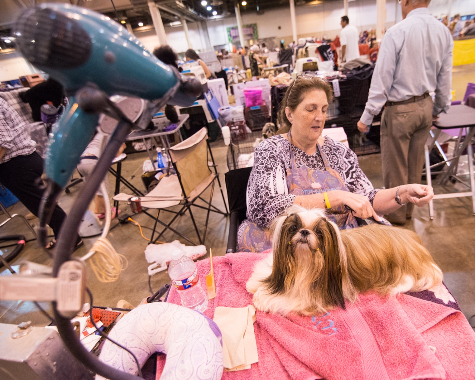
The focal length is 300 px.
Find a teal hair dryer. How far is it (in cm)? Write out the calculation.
Position in the image: (95, 64)
Opposite edges: (28, 9), (186, 106)
Span in the image = sqrt((186 - 28)^2 + (106 - 9)^2) = 185 px
Real span: about 23.5 cm
Depth = focal length * real span / span in the image = 300 * 23.5 / 185 = 38.1 cm
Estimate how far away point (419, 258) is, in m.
0.851
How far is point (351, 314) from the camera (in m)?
0.746
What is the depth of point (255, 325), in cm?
77.2
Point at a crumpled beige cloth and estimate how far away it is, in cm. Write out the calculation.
Position in the image: (237, 336)
Opposite edges: (233, 307), (242, 369)
Span in the image = sqrt((242 - 233)^2 + (369 - 307)^2) = 63 px
Real span: about 14.9 cm
Depth = focal length * real span / span in the image = 300 * 14.9 / 63 = 71.0 cm
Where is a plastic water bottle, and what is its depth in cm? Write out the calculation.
Position in the image: (187, 281)
Opposite edges: (173, 251), (201, 312)
Span in the image = sqrt((201 - 173)^2 + (312 - 251)^2) = 67 px
Real span: about 19.0 cm
Depth = focal length * real span / span in the image = 300 * 19.0 / 67 = 85.1 cm
